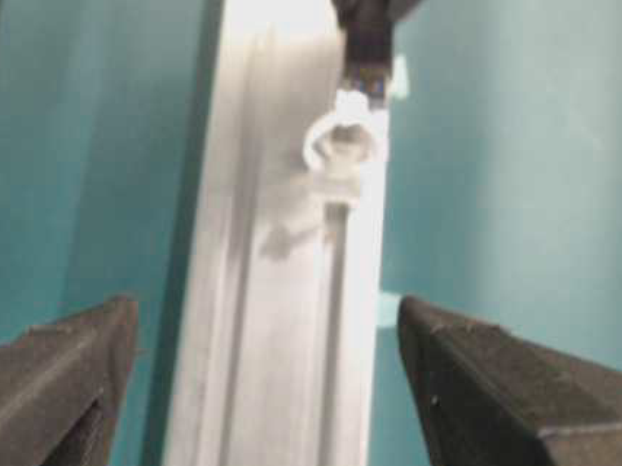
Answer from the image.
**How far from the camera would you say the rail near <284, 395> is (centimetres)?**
Its depth is about 28.6 centimetres.

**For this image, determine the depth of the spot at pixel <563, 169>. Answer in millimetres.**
Somewhere near 343 millimetres.

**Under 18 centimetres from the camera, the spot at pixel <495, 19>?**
no

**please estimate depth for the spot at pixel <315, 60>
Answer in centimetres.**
Around 33.1 centimetres.

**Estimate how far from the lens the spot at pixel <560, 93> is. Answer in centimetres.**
35.5 centimetres from the camera.

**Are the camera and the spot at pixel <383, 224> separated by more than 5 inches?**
yes

